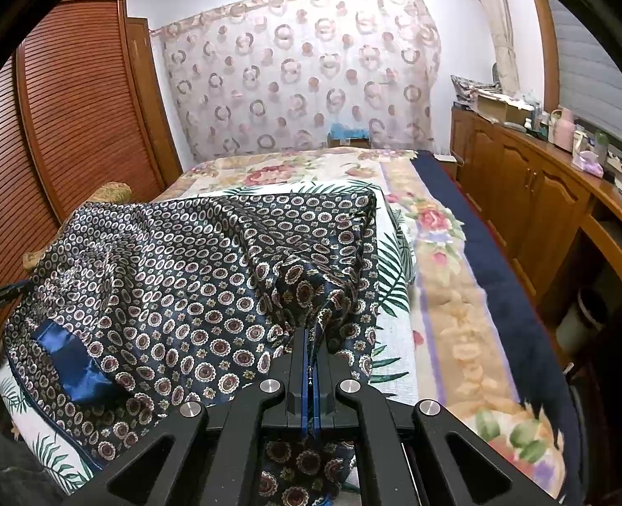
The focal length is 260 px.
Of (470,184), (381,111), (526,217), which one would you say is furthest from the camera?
(381,111)

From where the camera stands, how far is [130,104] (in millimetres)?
1010

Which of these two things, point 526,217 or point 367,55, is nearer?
point 526,217

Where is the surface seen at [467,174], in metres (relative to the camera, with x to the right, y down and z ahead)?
(1.116, -0.579, 1.553)

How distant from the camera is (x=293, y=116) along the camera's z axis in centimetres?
199.8

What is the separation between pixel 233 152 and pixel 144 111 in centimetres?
113.4

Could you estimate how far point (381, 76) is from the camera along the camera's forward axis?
168.2 centimetres

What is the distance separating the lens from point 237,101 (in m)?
1.932

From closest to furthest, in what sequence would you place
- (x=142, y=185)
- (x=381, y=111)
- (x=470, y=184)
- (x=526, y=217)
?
1. (x=526, y=217)
2. (x=142, y=185)
3. (x=470, y=184)
4. (x=381, y=111)

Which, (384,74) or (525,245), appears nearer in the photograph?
(525,245)

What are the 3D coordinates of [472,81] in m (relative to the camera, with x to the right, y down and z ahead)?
(1.350, -1.478, 1.510)

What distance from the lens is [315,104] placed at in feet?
6.297

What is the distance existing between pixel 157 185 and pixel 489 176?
79.06 inches

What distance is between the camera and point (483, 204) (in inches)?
54.15

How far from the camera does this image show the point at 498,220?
3.967 feet

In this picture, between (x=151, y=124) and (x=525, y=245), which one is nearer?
(x=525, y=245)

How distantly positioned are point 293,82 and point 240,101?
0.493 m

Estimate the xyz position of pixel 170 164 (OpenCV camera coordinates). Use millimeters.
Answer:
(-922, -601, 1472)

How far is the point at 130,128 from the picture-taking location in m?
1.058

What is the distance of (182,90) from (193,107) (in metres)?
0.226

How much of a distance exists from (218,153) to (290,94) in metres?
0.884

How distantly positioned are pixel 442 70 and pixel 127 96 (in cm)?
225.0

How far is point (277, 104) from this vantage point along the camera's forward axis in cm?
194.0
